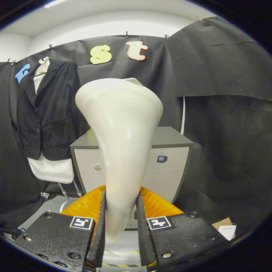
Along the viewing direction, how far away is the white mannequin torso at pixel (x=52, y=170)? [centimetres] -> 54.7 cm
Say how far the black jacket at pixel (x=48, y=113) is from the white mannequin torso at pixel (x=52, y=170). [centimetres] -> 36.6 cm
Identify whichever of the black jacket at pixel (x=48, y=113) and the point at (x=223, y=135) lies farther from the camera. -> The point at (x=223, y=135)
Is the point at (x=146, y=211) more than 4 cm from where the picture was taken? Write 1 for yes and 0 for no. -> 1
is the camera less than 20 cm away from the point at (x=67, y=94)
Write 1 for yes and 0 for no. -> 0
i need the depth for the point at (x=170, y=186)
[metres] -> 0.585 m
